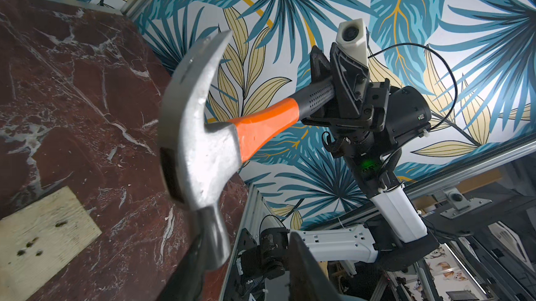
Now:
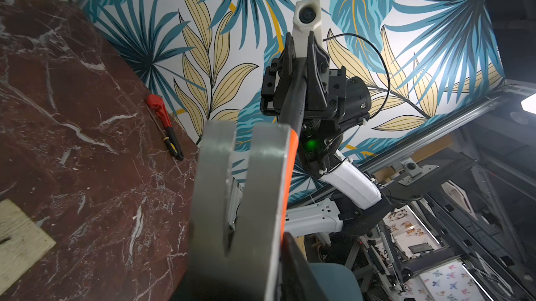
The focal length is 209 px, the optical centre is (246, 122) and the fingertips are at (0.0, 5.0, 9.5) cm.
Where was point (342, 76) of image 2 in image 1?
[385, 87]
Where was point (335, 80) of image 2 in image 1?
[375, 90]
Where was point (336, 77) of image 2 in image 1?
[378, 88]
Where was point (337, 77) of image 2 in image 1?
[378, 88]
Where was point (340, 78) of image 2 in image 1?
[381, 89]
